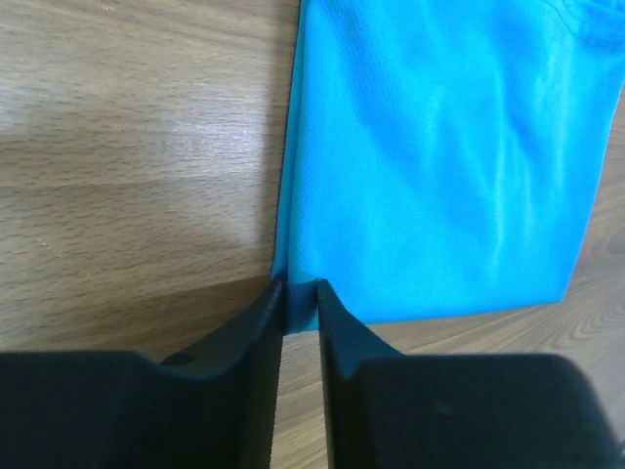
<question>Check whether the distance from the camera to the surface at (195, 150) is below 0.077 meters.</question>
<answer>no</answer>
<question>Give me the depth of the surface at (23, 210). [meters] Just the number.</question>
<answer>0.104</answer>
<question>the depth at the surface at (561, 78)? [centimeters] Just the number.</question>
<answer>21.1</answer>
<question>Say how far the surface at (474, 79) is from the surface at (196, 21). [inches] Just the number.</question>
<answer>5.0</answer>
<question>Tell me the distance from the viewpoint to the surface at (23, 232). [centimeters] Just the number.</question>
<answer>10.4</answer>
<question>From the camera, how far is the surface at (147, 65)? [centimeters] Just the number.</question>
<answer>11.5</answer>
